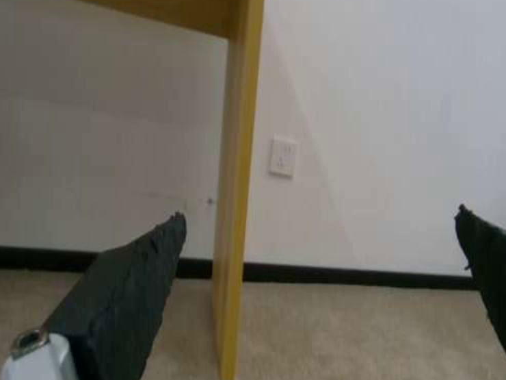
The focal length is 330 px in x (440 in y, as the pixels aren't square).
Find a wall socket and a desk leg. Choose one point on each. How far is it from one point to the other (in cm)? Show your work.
Wall socket: at (285, 148), depth ~ 111.5 cm
Desk leg: at (248, 16), depth ~ 57.2 cm
Gap across the image ~ 8.8 cm
Depth gap = 111.5 - 57.2 = 54.3 cm
Total distance = sqrt(gap across the image**2 + depth gap**2) = sqrt(8.8**2 + 54.3**2) = 55.0 cm
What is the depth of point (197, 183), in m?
1.052
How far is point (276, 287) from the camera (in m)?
1.147
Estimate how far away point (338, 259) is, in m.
1.235
